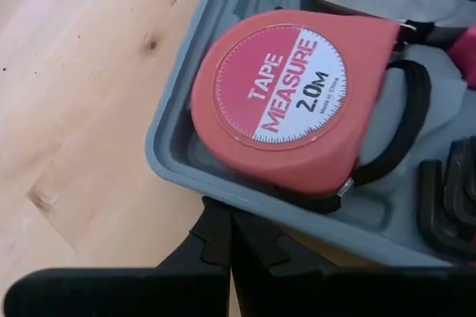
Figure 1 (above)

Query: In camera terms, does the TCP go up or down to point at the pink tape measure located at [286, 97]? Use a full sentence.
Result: The gripper, to aim squarely at the pink tape measure located at [286, 97], must move in the image up.
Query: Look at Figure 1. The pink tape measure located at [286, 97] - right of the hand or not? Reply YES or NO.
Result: YES
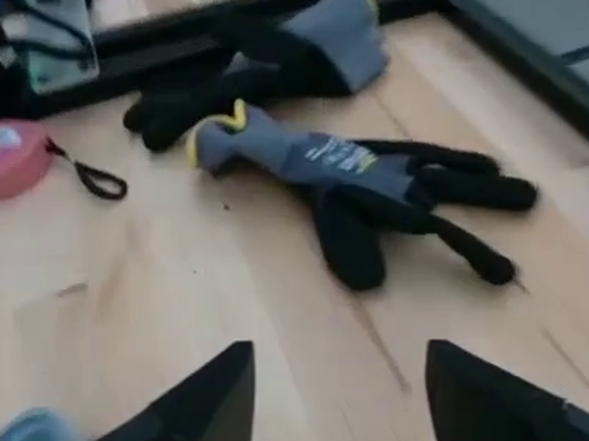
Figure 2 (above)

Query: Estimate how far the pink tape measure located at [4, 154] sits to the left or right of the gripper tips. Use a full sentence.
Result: To be in line with the pink tape measure located at [4, 154], the fingertips should slide 20.6 cm to the left.
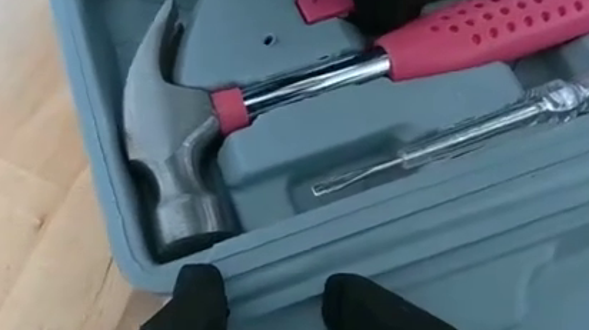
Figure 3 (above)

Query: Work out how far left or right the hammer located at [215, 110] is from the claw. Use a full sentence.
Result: The lateral shift required before the jaws line up with the hammer located at [215, 110] is 1.8 cm to the left.
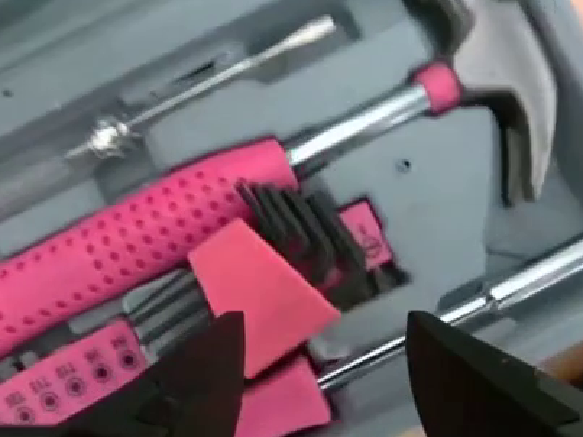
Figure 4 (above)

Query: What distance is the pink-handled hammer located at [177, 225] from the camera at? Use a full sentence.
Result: The camera sees the pink-handled hammer located at [177, 225] at a depth of 12.7 cm.
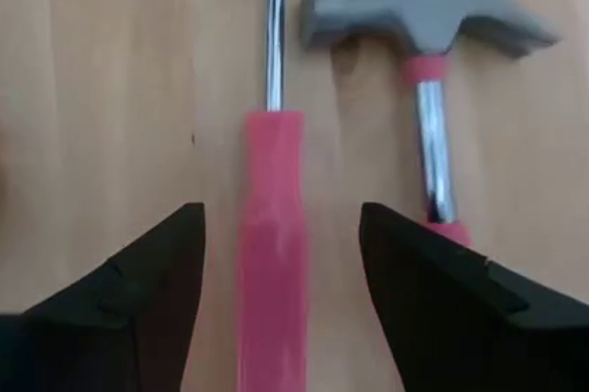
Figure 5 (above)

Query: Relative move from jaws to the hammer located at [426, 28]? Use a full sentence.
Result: Relative to the jaws and in their own frame, the hammer located at [426, 28] is 4.6 cm to the right, 4.0 cm up and 4.4 cm forward.
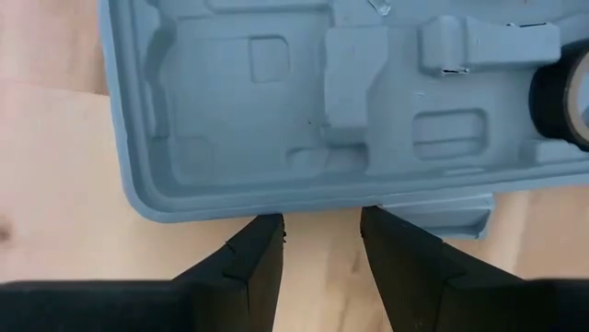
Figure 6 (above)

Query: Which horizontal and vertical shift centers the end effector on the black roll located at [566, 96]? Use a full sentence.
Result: To face the black roll located at [566, 96] head-on, the hand should translate 8.9 cm to the right and 4.3 cm up.
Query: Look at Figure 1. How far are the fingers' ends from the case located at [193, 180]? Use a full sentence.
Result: The distance separating the case located at [193, 180] from the fingertips is 2.3 cm.
